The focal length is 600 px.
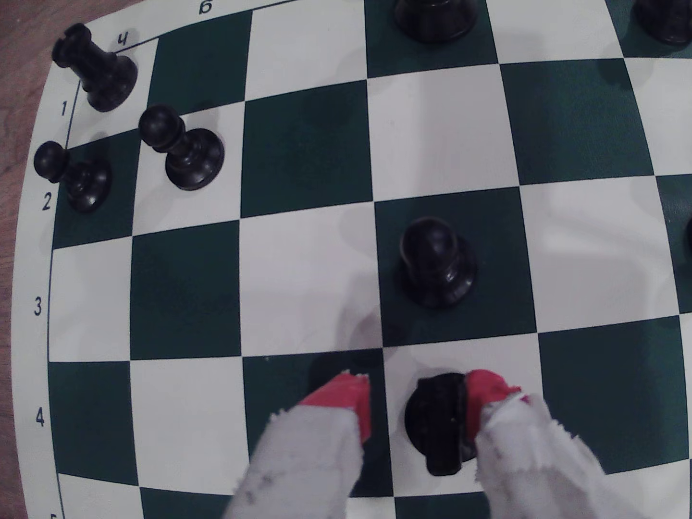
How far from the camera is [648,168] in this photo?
137 millimetres

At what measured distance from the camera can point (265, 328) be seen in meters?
0.151

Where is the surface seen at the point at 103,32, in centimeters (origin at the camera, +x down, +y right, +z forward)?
(-8.9, -9.9, 19.6)

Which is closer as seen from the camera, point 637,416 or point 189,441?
point 637,416

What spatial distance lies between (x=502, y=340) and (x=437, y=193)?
0.041 metres

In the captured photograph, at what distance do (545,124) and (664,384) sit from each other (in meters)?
0.075

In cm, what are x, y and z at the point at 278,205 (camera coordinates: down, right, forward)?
(-1.4, -1.8, 15.8)

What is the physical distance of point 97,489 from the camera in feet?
0.498

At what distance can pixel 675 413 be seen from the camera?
0.399 ft

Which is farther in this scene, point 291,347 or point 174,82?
point 174,82

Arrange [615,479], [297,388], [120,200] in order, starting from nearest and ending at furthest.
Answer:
[615,479]
[297,388]
[120,200]

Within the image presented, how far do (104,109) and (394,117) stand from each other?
0.339 feet

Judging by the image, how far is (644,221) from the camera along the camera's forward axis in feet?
0.441

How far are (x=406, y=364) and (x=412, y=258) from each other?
0.033 metres

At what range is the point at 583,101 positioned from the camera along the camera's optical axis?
0.145 m

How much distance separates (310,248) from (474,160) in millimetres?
48

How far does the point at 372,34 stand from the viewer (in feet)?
0.541

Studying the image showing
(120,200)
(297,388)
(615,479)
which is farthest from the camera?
(120,200)

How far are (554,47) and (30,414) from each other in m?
0.202

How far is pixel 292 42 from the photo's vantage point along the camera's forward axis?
17.1 centimetres

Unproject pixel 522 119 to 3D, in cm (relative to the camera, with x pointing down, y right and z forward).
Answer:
(-3.8, 4.6, 14.8)

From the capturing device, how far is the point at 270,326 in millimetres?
151

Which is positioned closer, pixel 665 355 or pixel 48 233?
pixel 665 355
